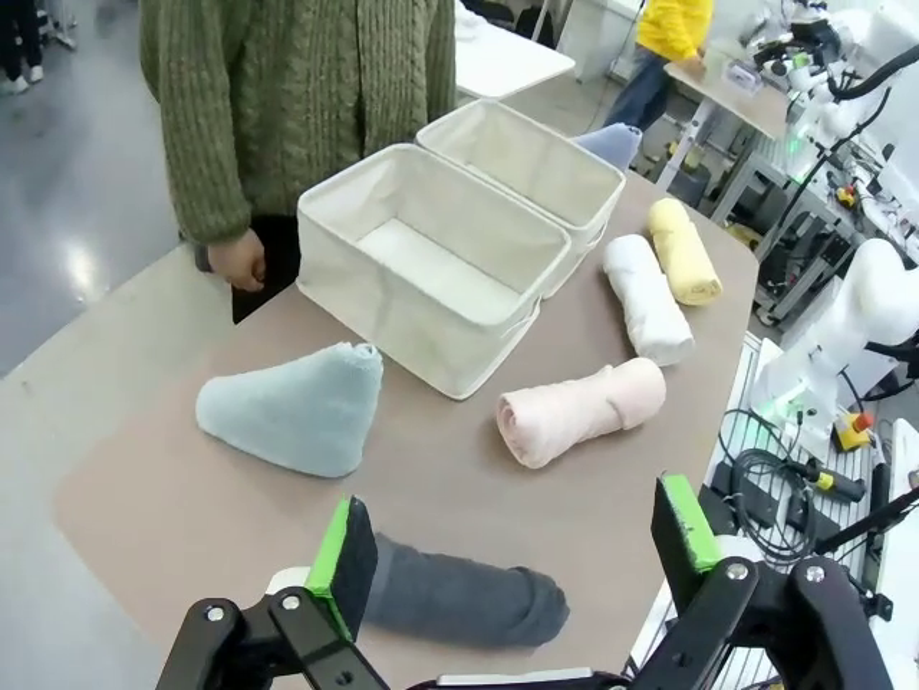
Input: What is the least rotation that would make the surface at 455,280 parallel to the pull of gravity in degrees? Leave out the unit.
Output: 89
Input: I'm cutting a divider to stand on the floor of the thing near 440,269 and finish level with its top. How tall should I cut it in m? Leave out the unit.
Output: 0.13
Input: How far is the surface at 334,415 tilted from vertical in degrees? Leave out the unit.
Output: 5
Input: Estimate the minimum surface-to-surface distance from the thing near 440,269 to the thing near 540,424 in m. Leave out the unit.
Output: 0.03
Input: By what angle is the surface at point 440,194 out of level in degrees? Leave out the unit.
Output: 89
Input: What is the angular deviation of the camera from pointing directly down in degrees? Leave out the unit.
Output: 39
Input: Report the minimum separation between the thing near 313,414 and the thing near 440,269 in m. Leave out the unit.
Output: 0.13
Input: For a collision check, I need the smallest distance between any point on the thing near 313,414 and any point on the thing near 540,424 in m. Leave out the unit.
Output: 0.16
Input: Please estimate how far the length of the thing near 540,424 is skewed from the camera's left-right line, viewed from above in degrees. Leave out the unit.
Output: 19
